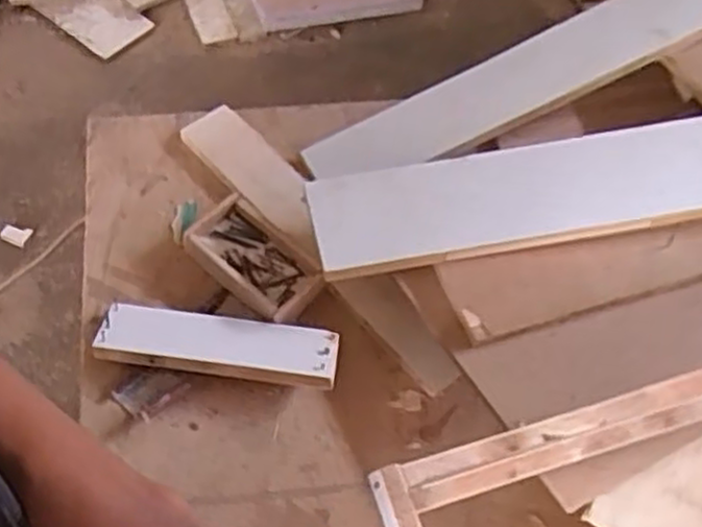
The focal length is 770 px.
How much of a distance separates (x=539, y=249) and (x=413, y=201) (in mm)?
130

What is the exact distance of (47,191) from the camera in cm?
158.8

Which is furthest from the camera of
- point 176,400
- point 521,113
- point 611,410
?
point 521,113

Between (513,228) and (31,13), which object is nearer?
(513,228)

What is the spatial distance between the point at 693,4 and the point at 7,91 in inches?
54.25

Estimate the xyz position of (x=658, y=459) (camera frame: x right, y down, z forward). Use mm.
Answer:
(258, 166, 696)

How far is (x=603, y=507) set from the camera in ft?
2.222

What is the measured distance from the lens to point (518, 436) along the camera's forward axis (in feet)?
2.044

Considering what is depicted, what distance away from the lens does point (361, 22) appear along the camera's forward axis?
1.898m

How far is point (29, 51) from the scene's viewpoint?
1848mm

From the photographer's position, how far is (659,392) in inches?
25.25

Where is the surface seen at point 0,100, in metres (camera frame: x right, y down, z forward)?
(-0.799, -0.373, 1.667)

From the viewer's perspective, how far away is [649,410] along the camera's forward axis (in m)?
0.639

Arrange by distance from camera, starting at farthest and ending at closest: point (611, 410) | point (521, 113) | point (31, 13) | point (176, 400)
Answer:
point (31, 13), point (521, 113), point (176, 400), point (611, 410)

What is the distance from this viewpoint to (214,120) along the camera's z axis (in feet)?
2.973

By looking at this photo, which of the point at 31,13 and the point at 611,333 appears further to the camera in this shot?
the point at 31,13

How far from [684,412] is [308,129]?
0.505m

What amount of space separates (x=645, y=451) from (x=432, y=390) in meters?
0.194

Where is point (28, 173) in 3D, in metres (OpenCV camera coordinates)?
(-0.700, -0.196, 1.598)

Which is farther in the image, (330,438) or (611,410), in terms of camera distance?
(330,438)

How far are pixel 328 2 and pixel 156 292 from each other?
4.210 feet

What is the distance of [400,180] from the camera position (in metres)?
0.812

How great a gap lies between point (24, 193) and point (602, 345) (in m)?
1.268
